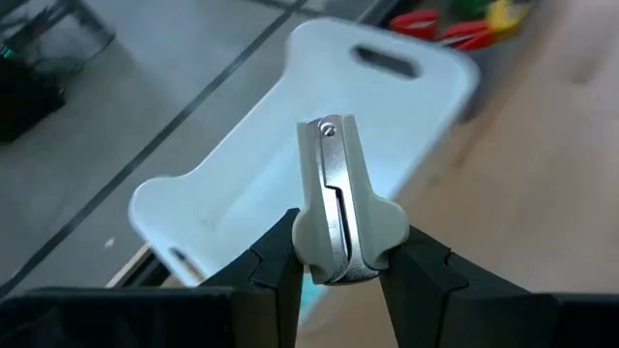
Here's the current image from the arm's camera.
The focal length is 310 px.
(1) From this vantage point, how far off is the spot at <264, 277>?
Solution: 6 cm
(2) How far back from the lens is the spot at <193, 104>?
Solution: 171 cm
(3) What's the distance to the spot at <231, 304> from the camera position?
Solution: 4 cm
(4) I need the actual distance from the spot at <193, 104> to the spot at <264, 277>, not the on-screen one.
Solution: 181 cm
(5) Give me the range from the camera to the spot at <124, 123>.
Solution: 180 cm
